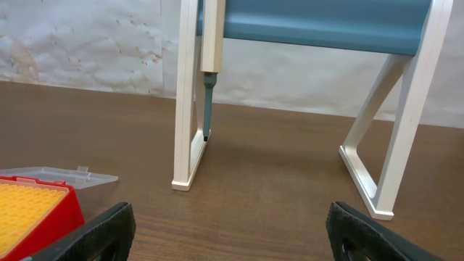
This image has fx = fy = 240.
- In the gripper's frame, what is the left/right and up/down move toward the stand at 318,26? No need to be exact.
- Right 98 mm, up 51 mm
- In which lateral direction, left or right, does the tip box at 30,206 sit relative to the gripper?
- Left
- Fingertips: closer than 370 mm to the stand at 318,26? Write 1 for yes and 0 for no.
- 1
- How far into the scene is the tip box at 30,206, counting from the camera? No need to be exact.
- 229 mm
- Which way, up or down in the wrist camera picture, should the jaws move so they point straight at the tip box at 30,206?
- Down
